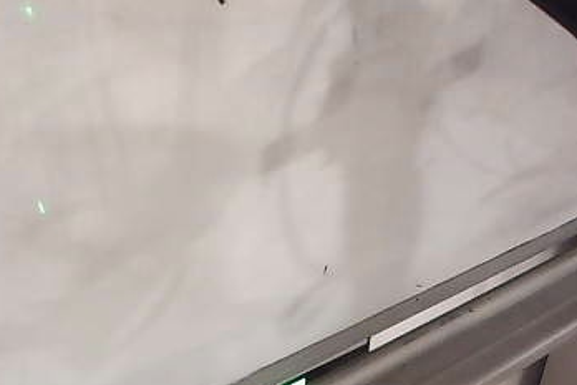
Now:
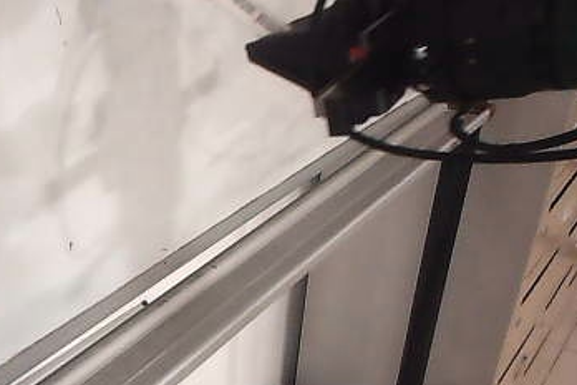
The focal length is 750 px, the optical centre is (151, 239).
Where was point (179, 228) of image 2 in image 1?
[438, 264]
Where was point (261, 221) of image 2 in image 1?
[528, 267]
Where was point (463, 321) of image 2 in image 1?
out of view
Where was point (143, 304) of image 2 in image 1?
[388, 339]
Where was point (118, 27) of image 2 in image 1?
[411, 49]
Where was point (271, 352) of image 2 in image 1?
out of view
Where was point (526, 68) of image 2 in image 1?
moved
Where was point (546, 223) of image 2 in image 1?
out of view
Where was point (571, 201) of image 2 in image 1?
out of view
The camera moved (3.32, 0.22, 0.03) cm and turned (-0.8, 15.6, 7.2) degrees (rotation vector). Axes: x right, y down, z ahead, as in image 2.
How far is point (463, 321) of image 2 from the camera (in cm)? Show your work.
Match in image 1: out of view, so can't triangulate
Depth by eye ≈ 132.0 cm
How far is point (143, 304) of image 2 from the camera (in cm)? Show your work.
Match in image 1: (388, 339)
Lens distortion: small
With the camera's turn undone = (388, 339) rotated by (0.8, -15.6, -7.2) degrees = (186, 307)
Disparity in x = 186 - 143 = 43 px
Pixels from centre = 186 - 151 = 35 px
Depth = (focal length × move right - pixels from centre × move ahead) / disparity = (750 × 3.32 - 35 × 0.03) / 43 = (2490 - 1.05) / 43 = 2488.95 / 43 = 57.9 cm
